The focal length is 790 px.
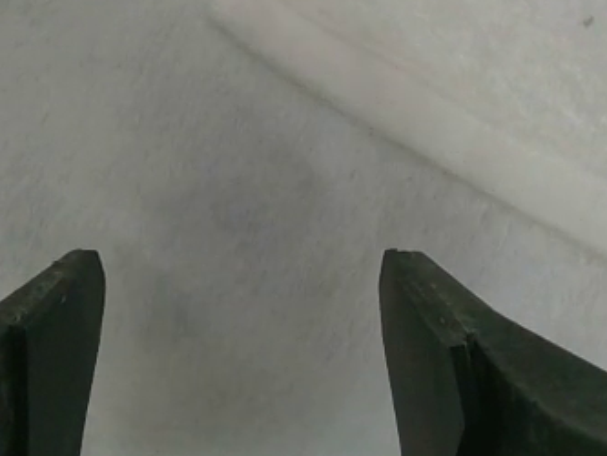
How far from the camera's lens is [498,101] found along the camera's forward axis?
18.1 cm

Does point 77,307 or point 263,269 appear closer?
point 77,307

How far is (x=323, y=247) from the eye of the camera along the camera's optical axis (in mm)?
186

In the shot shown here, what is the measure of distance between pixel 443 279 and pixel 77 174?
0.09 m

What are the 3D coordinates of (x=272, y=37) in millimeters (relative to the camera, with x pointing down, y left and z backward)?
(-42, 7, -172)

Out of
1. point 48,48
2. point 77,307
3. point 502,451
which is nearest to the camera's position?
point 502,451

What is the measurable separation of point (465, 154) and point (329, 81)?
36mm

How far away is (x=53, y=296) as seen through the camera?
4.53 inches

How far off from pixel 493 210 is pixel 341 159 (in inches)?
1.51

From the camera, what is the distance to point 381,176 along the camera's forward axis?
0.18m

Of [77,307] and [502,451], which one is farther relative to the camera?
[77,307]

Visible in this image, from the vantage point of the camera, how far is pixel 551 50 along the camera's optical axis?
7.05 inches

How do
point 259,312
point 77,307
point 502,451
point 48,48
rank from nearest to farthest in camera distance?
point 502,451, point 77,307, point 48,48, point 259,312

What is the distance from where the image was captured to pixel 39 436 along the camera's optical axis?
107 mm

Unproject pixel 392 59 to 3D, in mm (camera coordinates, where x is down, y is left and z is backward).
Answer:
(-38, -20, -176)

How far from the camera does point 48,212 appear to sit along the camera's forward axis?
0.18 metres

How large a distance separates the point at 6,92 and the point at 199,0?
4.7cm

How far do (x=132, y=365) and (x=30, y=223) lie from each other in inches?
1.63

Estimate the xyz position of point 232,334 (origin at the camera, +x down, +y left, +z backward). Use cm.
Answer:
(2.5, 1.7, -18.9)

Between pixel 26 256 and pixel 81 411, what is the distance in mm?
61

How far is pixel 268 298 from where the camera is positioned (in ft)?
0.62

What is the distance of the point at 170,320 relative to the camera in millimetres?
187

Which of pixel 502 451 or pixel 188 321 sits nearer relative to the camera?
pixel 502 451
